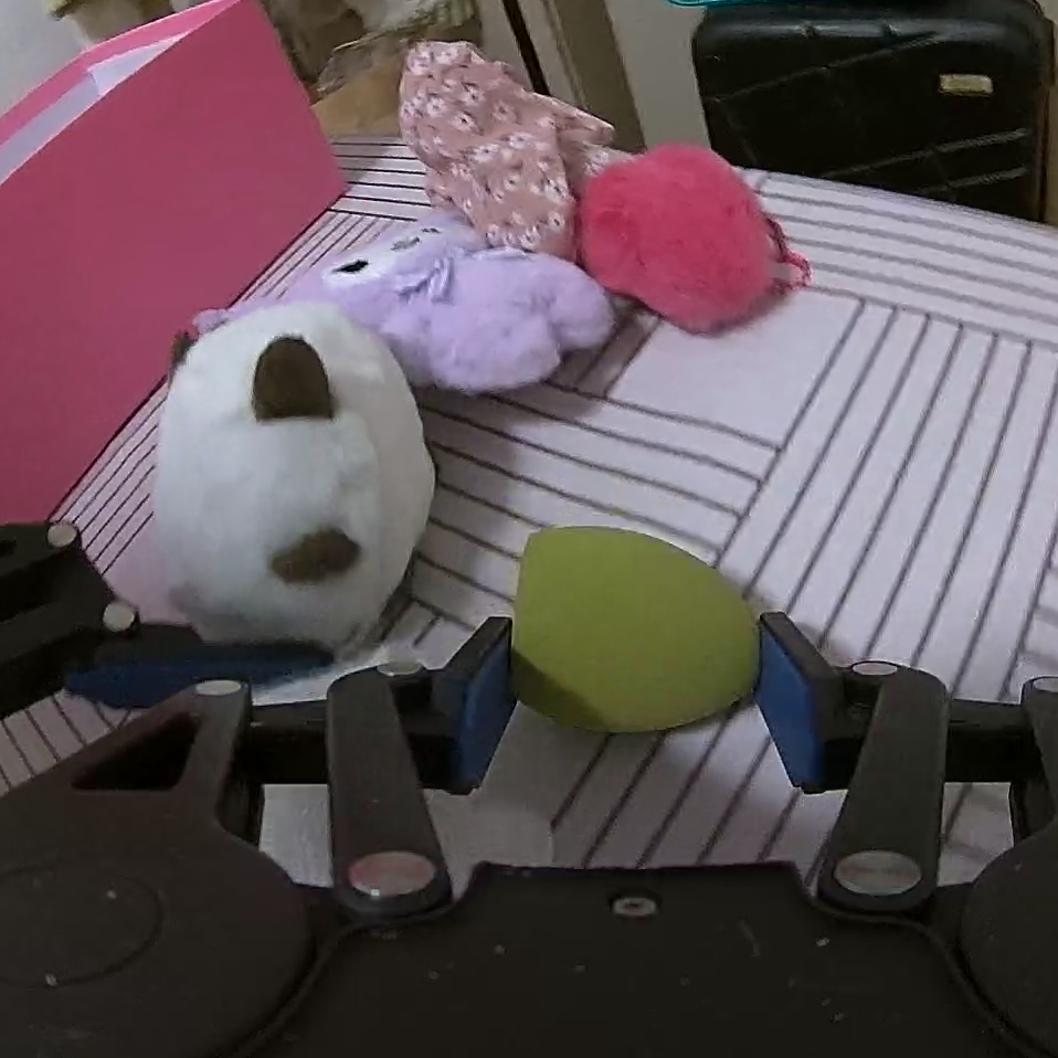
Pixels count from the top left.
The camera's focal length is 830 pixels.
If I put my fingers on the left side of the white plush at (x=243, y=489), from the camera's view, are they between the white plush at (x=243, y=489) and the purple plush at (x=469, y=316)? no
Which is safer from a crop that removes the bottom part of the photo, the green egg-shaped sponge at (x=630, y=634) or the purple plush at (x=469, y=316)? the purple plush
If the camera image is displayed rotated a half-turn, which side, left or right, would the pink plush at (x=673, y=231) be on relative to the purple plush at (x=469, y=316)? left
To set a cup at the far right of the pair in the image, next to which object should it go, the white plush at (x=243, y=489) or the pink plush at (x=673, y=231)? the pink plush
